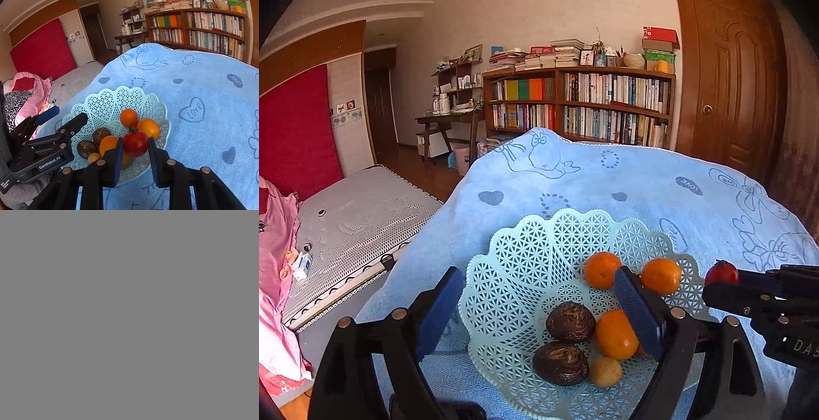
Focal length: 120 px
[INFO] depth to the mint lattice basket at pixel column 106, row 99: 0.278 m.
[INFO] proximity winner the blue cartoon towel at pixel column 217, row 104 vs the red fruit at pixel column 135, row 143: The red fruit.
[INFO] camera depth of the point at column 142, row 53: 0.412 m.
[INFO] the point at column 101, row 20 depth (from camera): 4.065 m.
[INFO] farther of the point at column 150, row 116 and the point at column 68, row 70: The point at column 68, row 70.
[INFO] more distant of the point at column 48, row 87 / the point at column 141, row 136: The point at column 48, row 87.
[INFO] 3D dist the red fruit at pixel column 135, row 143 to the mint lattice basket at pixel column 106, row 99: 0.190 m.
